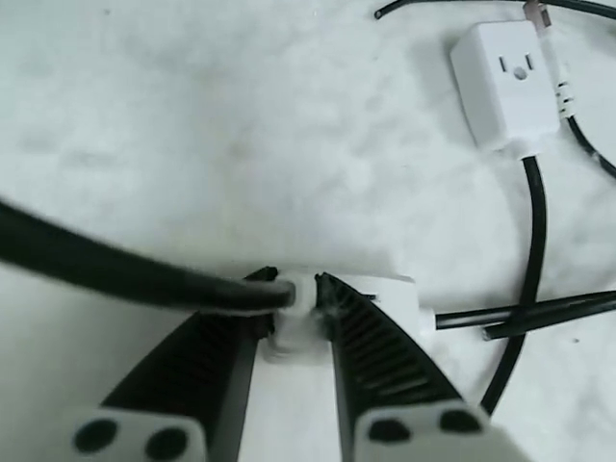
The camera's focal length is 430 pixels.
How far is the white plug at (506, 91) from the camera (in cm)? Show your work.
Real span: about 5.5 cm
Endpoints: (489, 23), (523, 157)
Apparent span = sqrt((523 - 489)^2 + (157 - 23)^2) = 138 px
Distance = focal length * real span / apparent span = 430 * 5.5 / 138 = 17.1 cm
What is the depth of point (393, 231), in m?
0.16
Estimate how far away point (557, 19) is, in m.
0.20
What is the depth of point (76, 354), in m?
0.13
